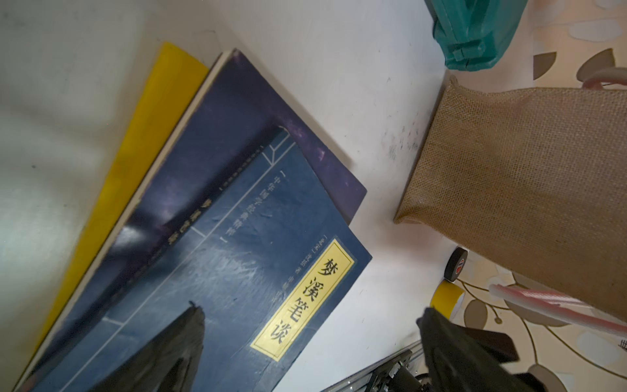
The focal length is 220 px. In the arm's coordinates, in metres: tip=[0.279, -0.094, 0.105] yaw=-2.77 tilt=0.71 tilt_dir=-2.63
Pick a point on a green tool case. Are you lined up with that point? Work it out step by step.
Green tool case: at (475, 33)
Going straight down, the gripper lands at: (254, 255)
Error right in the picture: about 0.231 m
Error up in the picture: about 0.139 m
Picture right, in the arm's axes = (cos(yaw), sin(yaw)) = (cos(-2.77), sin(-2.77)) = (-0.932, -0.363)
Picture up, in the arm's axes = (-sin(yaw), cos(yaw)) = (0.363, -0.932)
Move = error right * picture right + error up * picture up = 0.231 * (-0.932, -0.363) + 0.139 * (0.363, -0.932) = (-0.165, -0.213) m
Goal = tip + move = (0.279, -0.094) + (-0.165, -0.213) = (0.114, -0.307) m
Length of the move = sqrt((-0.165)^2 + (-0.213)^2) = 0.269 m
Lined up (within 0.02 m)? 0.269 >= 0.02, so no
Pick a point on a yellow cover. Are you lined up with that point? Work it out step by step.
Yellow cover: at (136, 162)
Going straight down, the gripper lands at: (254, 255)
Error right in the picture: about -0.043 m
Error up in the picture: about 0.058 m
Picture right, in the arm's axes = (cos(yaw), sin(yaw)) = (cos(-2.77), sin(-2.77)) = (-0.932, -0.363)
Picture up, in the arm's axes = (-sin(yaw), cos(yaw)) = (0.363, -0.932)
Move = error right * picture right + error up * picture up = -0.043 * (-0.932, -0.363) + 0.058 * (0.363, -0.932) = (0.061, -0.038) m
Goal = tip + move = (0.279, -0.094) + (0.061, -0.038) = (0.340, -0.132) m
Length of the move = sqrt(0.061^2 + (-0.038)^2) = 0.072 m
Lined up (within 0.02 m)? 0.072 >= 0.02, so no
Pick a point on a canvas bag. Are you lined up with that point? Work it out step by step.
Canvas bag: at (526, 170)
Going straight down, the gripper lands at: (254, 255)
Error right in the picture: about 0.277 m
Error up in the picture: about 0.018 m
Picture right, in the arm's axes = (cos(yaw), sin(yaw)) = (cos(-2.77), sin(-2.77)) = (-0.932, -0.363)
Picture up, in the arm's axes = (-sin(yaw), cos(yaw)) = (0.363, -0.932)
Move = error right * picture right + error up * picture up = 0.277 * (-0.932, -0.363) + 0.018 * (0.363, -0.932) = (-0.252, -0.117) m
Goal = tip + move = (0.279, -0.094) + (-0.252, -0.117) = (0.027, -0.211) m
Length of the move = sqrt((-0.252)^2 + (-0.117)^2) = 0.278 m
Lined up (within 0.02 m)? 0.278 >= 0.02, so no
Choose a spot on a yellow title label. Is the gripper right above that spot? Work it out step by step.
Yellow title label: at (304, 300)
Going straight down, the gripper lands at: (254, 255)
Error right in the picture: about 0.031 m
Error up in the picture: about -0.047 m
Picture right, in the arm's axes = (cos(yaw), sin(yaw)) = (cos(-2.77), sin(-2.77)) = (-0.932, -0.363)
Picture up, in the arm's axes = (-sin(yaw), cos(yaw)) = (0.363, -0.932)
Move = error right * picture right + error up * picture up = 0.031 * (-0.932, -0.363) + (-0.047) * (0.363, -0.932) = (-0.046, 0.033) m
Goal = tip + move = (0.279, -0.094) + (-0.046, 0.033) = (0.233, -0.061) m
Length of the move = sqrt((-0.046)^2 + 0.033^2) = 0.057 m
Lined up (within 0.02 m)? 0.057 >= 0.02, so no
